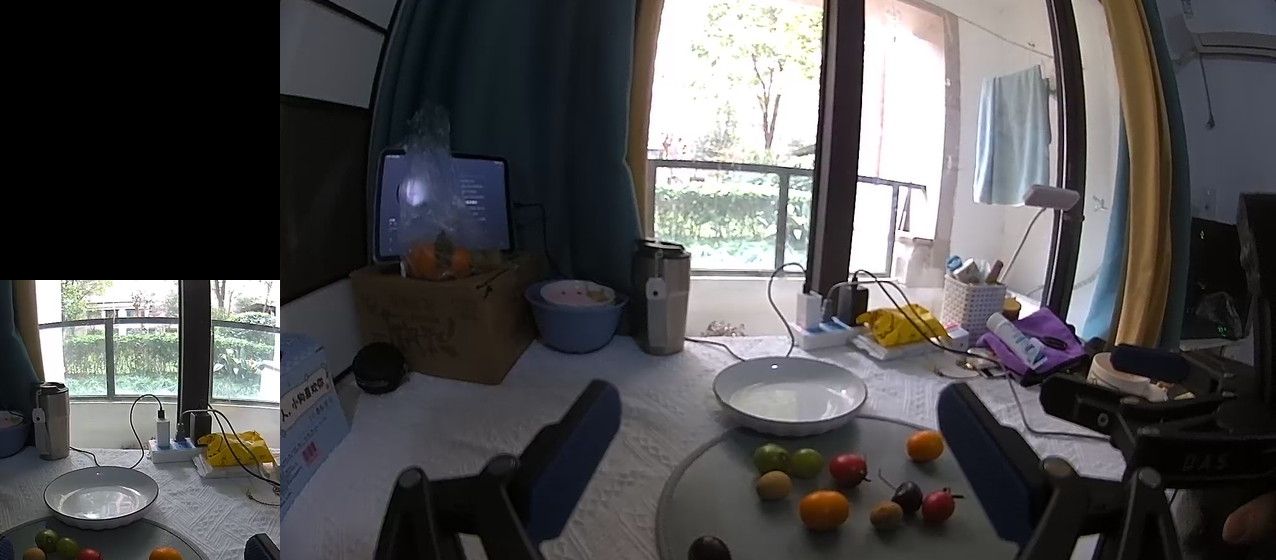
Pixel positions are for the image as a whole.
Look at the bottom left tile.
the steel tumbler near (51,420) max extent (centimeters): 17.1
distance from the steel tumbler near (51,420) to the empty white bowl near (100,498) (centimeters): 21.4
